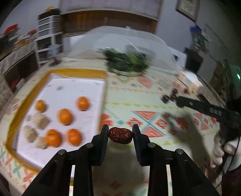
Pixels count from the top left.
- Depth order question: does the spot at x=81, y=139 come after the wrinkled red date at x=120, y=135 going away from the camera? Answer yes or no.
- Yes
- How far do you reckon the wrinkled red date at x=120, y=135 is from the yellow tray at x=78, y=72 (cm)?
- Around 28.7 cm
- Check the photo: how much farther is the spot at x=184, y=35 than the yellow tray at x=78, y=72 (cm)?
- Around 81.7 cm
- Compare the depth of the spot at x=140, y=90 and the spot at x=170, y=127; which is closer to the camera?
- The spot at x=170, y=127
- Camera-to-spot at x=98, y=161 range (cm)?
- Around 5.9 cm
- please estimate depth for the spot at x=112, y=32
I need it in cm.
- Around 47.7 cm
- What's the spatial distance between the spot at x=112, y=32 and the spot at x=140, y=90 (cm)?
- Around 42.5 cm
